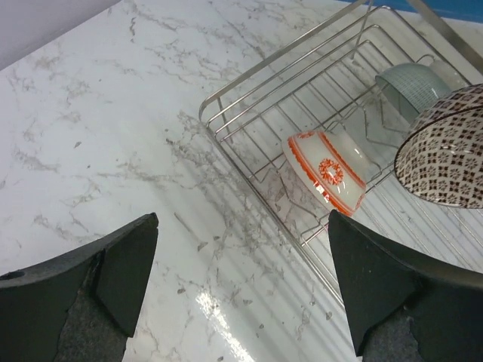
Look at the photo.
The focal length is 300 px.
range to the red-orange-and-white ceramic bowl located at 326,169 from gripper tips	15.7 cm
